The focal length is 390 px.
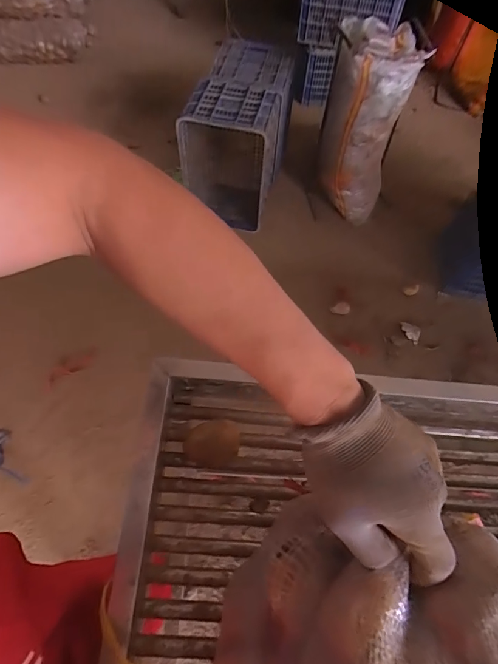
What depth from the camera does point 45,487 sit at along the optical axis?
49.91 inches

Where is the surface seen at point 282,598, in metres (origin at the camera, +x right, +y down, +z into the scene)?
(0.024, 0.195, 0.285)

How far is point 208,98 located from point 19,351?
48.70 inches

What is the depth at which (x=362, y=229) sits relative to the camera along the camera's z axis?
1.870 metres

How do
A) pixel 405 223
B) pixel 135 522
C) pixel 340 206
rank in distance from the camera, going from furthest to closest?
pixel 405 223 > pixel 340 206 > pixel 135 522

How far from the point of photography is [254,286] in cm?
27.2

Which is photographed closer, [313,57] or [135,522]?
[135,522]

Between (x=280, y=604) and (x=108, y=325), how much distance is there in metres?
1.253

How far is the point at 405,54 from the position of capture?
1407 millimetres

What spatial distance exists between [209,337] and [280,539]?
0.601ft

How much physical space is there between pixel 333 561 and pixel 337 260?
1578mm

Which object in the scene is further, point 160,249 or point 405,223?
point 405,223

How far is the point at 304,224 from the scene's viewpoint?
1886 mm

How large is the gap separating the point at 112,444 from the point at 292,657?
1.190m

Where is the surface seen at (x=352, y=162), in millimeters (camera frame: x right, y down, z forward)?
(451, -737, 1694)

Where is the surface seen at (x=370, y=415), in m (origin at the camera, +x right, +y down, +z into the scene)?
(0.083, 0.057, 0.266)

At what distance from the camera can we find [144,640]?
395 mm

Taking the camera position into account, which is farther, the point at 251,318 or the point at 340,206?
the point at 340,206

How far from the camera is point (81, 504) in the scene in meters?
1.268

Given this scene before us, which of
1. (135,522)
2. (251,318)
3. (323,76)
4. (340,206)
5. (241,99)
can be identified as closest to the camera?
(251,318)

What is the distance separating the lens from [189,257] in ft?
0.909

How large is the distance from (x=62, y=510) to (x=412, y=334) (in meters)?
1.424

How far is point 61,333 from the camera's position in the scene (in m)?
1.417
